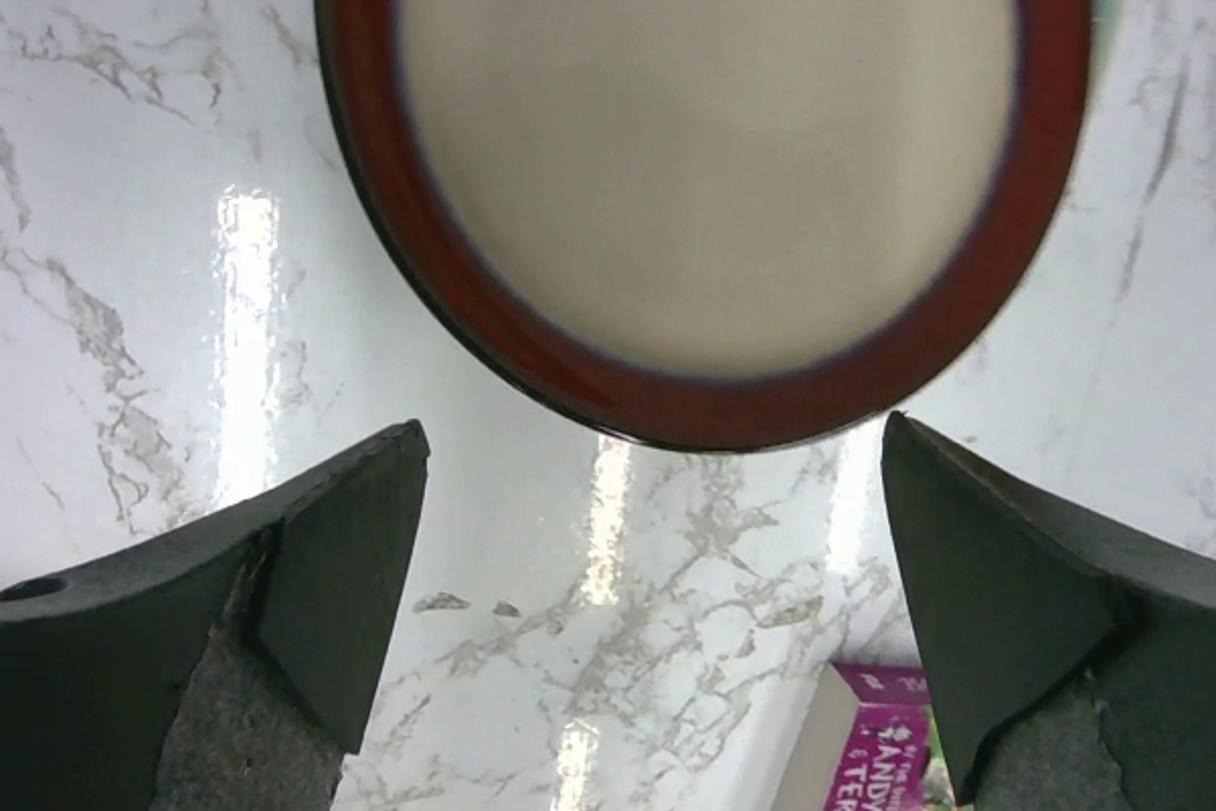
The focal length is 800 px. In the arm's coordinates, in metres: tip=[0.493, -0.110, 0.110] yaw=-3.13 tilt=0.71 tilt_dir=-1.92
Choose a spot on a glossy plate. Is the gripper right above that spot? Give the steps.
Glossy plate: at (603, 393)
Going straight down, the gripper lands at: (602, 383)
Offset right in the picture: about 0.000 m
Offset up in the picture: about -0.003 m
Picture right, in the arm's axes = (cos(yaw), sin(yaw)) = (cos(-3.13), sin(-3.13)) = (-1.000, -0.012)
Picture up, in the arm's axes = (-sin(yaw), cos(yaw)) = (0.012, -1.000)
Move = offset right * picture right + offset up * picture up = 0.000 * (-1.000, -0.012) + (-0.003) * (0.012, -1.000) = (0.000, 0.003) m
Goal = tip + move = (0.493, -0.110) + (0.000, 0.003) = (0.493, -0.107) m
Distance to move = sqrt(0.000^2 + 0.003^2) = 0.003 m
Lined up (within 0.02 m)? 0.003 < 0.02, so yes
